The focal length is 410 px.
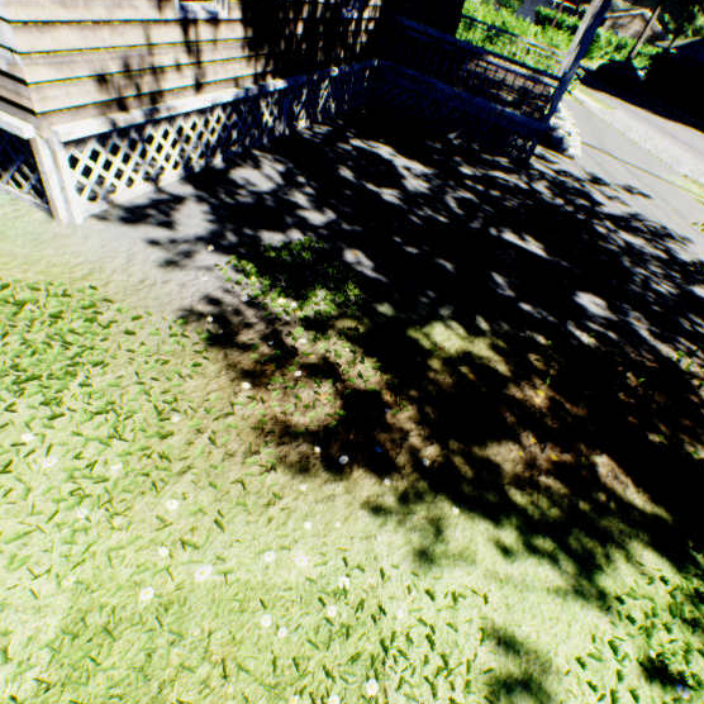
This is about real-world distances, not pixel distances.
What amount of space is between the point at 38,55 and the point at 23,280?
210cm

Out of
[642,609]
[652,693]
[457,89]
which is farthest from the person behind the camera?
[457,89]

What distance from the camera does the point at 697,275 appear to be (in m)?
8.93

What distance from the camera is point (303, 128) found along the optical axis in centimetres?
944

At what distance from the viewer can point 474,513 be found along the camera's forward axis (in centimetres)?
351

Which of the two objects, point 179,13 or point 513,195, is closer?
point 179,13

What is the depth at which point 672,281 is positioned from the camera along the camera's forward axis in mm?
8339

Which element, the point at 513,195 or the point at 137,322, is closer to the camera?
the point at 137,322

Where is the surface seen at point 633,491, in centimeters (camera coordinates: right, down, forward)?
(296, 147, 409)

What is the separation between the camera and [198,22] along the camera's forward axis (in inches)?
218

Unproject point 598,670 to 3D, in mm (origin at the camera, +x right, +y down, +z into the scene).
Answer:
(1813, 2348, 2813)

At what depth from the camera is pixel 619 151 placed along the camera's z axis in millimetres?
16659

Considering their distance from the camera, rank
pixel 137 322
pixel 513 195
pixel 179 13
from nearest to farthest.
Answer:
pixel 137 322, pixel 179 13, pixel 513 195

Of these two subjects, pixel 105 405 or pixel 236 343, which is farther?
pixel 236 343

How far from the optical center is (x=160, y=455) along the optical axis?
3240mm

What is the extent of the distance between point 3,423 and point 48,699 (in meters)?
1.92

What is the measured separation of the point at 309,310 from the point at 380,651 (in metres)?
3.49

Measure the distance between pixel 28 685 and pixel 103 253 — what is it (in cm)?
412

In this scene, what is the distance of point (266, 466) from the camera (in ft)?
11.0

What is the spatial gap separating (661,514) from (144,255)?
638 centimetres

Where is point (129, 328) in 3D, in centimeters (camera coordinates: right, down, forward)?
(-221, -22, 414)

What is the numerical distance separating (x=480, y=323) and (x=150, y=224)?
460 cm

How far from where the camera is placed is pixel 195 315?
447 centimetres
